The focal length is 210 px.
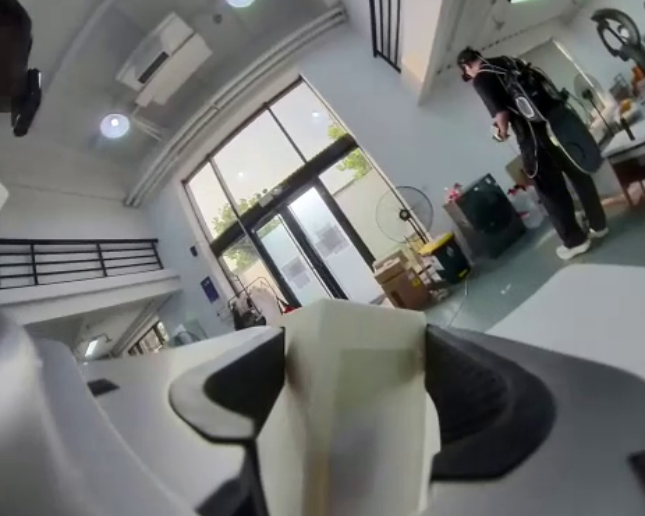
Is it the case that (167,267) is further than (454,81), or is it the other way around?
(167,267)

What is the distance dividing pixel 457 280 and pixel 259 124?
4.349 metres

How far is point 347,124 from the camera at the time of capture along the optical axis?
9.522 ft

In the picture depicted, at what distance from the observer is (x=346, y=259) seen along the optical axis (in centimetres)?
344.3

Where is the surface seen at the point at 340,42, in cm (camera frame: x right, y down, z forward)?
(21.1, -404.1, 270.2)

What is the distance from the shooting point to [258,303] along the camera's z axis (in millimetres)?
3284

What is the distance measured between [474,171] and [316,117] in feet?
9.407

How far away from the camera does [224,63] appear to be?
3.080 m

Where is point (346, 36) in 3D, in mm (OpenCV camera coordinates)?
(315, -4175, 2646)

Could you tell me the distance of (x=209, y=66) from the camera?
2974 mm

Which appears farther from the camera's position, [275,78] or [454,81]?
[275,78]

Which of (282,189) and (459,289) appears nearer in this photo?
(459,289)

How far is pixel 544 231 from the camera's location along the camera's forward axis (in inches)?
58.44

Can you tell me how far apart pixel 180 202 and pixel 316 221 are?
2.982m

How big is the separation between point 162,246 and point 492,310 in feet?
18.581

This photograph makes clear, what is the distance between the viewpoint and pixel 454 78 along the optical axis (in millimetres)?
2241

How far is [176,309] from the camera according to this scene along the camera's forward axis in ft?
13.782
